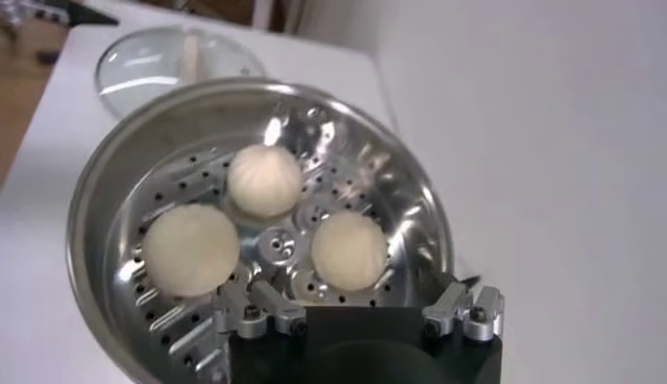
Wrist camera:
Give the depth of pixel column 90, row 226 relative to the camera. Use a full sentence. Along the camera's viewing axis, pixel column 90, row 226 is 23.6cm out.
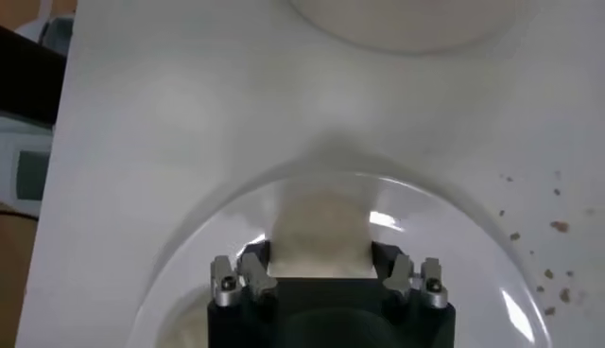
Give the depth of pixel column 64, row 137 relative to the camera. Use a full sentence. Along the camera's viewing axis, pixel column 64, row 137 is 27.1cm out.
